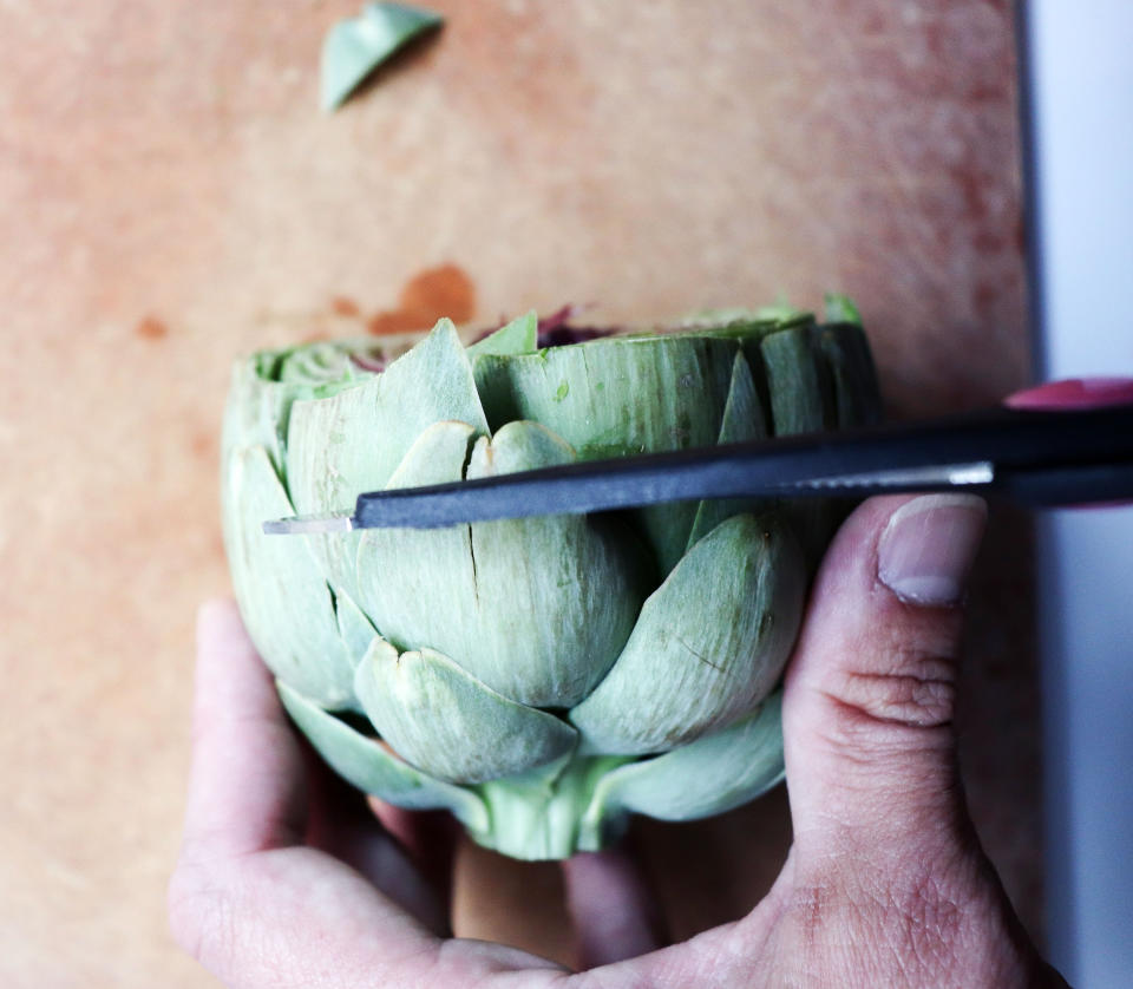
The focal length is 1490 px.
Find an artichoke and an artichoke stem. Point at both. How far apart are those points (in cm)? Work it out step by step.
Artichoke: at (534, 602), depth: about 20.5 cm
Artichoke stem: at (547, 811), depth: about 24.9 cm
Offset across the image: about 3.8 cm
Depth offset = 24.9 - 20.5 = 4.4 cm
Straight-line distance = sqrt(offset across the image^2 + depth offset^2) = sqrt(3.8^2 + 4.4^2) = 5.8 cm
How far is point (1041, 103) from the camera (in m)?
0.320
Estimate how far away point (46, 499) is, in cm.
31.9
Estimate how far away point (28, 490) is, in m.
0.319
